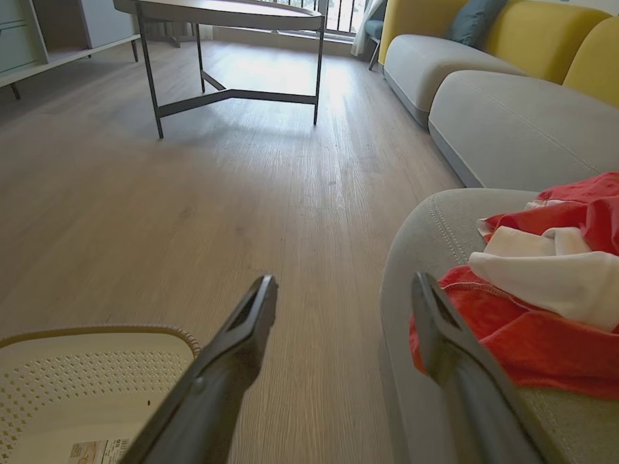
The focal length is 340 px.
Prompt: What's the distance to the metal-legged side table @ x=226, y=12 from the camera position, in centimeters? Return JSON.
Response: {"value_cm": 109.6}

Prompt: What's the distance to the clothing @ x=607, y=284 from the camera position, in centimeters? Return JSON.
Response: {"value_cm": 21.0}

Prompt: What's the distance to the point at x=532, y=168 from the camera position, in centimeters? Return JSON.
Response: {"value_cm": 80.4}

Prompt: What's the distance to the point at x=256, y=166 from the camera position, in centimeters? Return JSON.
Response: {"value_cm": 125.3}

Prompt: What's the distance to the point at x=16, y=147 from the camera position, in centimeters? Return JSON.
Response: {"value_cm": 122.7}

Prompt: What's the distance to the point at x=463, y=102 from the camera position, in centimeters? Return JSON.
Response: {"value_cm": 122.8}

